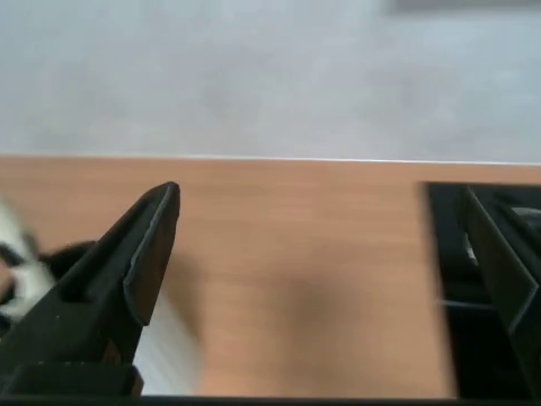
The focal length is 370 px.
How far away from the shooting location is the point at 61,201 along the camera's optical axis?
2.692 ft

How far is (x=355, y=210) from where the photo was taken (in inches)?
26.76

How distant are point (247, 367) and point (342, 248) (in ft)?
0.790

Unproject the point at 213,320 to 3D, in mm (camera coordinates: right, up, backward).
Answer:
(-81, -170, -539)

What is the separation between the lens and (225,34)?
688 mm

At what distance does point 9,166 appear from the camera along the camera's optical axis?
3.199 feet

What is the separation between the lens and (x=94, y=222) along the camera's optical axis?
0.749 meters

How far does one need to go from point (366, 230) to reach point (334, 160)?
230 millimetres

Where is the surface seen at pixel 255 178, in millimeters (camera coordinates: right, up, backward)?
(-31, 52, -791)

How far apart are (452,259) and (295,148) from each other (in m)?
0.406

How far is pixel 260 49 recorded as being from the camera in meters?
0.693

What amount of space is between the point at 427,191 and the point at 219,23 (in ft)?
1.637

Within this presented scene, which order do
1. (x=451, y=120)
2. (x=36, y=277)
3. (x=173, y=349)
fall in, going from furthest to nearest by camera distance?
(x=451, y=120) → (x=173, y=349) → (x=36, y=277)

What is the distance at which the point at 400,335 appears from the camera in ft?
1.578

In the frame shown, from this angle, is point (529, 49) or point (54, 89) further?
point (54, 89)

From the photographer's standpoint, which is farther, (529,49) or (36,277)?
(529,49)

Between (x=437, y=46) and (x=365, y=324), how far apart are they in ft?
1.589

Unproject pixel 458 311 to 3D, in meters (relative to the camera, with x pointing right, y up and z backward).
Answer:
(0.259, -0.150, -0.494)

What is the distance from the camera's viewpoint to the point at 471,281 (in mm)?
527

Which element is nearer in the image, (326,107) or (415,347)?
(415,347)

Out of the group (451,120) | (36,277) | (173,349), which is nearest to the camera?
(36,277)

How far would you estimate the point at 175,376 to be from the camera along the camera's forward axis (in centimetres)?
45.3

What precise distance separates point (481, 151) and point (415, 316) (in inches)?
16.88
